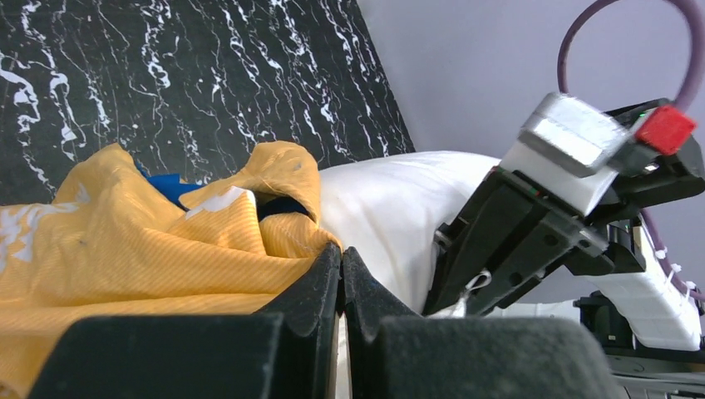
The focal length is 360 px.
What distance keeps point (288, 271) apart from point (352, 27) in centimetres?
84.4

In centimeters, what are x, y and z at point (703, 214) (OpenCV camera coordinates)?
(59.8, 2.0, 59.4)

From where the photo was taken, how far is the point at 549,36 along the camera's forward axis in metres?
0.674

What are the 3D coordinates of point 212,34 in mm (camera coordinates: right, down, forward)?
(-235, -296, 625)

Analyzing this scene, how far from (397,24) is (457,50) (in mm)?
177

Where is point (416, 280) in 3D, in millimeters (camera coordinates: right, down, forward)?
(48, 53, 246)

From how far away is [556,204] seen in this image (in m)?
0.212

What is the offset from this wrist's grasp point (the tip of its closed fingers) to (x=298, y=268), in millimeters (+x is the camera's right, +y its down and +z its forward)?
(-18, 11, 7)

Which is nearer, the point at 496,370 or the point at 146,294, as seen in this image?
the point at 496,370

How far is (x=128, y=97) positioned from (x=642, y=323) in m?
0.720

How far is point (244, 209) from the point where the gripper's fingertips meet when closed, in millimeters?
53

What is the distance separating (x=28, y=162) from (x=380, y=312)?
20.92 inches

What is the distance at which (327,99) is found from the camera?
2.496 ft

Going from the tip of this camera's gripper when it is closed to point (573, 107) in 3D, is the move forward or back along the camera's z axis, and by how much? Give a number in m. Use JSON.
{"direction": "forward", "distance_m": 0.024}

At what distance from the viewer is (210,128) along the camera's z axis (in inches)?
23.02

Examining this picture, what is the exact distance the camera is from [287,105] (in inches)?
27.21

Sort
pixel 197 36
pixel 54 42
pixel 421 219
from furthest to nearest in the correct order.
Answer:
pixel 197 36, pixel 54 42, pixel 421 219

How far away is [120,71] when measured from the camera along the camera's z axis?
1.698ft

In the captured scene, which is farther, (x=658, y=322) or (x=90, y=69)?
(x=90, y=69)

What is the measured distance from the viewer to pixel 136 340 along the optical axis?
31mm

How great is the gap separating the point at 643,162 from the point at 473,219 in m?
0.095

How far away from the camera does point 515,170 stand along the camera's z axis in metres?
0.220

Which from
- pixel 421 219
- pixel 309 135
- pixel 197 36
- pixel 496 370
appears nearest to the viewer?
pixel 496 370

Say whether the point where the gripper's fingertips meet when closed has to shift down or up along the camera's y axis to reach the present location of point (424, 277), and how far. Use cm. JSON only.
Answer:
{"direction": "down", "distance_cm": 3.4}

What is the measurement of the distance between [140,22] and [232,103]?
0.583 ft

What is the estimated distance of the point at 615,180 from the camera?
0.817 feet
